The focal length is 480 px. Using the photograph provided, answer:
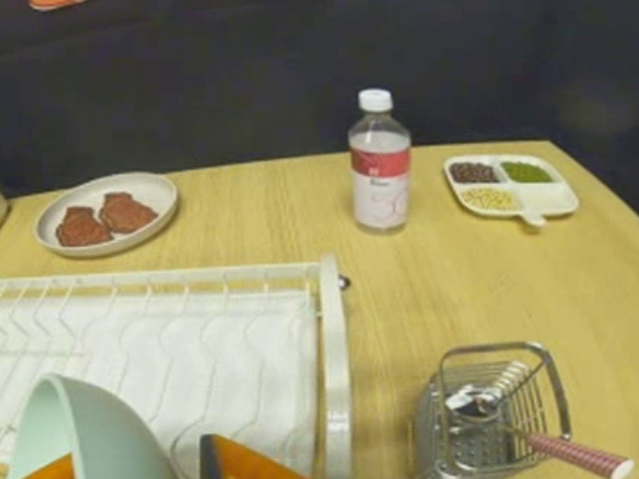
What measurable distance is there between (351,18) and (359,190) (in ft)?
0.917

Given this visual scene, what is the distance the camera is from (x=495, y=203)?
0.577 metres

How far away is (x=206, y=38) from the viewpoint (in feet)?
1.885

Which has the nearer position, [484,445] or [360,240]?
[484,445]

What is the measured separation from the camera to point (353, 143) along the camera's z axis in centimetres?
48.3

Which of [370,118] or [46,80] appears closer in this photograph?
[370,118]

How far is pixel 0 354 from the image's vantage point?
1.303 ft

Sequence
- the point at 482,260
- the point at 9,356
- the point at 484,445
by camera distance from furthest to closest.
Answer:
the point at 482,260
the point at 9,356
the point at 484,445

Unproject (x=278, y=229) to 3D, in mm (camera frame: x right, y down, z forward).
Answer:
(-47, -13, 563)

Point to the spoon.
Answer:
(554, 447)

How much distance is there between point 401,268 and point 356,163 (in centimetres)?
13.2

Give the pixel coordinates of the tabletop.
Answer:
(605,318)

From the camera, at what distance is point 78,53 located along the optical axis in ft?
1.822

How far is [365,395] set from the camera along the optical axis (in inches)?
15.39

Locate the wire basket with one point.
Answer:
(495, 413)

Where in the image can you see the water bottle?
(379, 162)

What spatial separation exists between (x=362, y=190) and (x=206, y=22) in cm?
31.8

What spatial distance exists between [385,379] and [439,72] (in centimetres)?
49.2

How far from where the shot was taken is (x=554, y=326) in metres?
0.447

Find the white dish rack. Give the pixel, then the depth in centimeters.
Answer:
(106,354), 40.5 centimeters

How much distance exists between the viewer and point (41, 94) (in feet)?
1.920

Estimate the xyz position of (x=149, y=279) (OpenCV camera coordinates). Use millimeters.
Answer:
(-164, 45, 443)
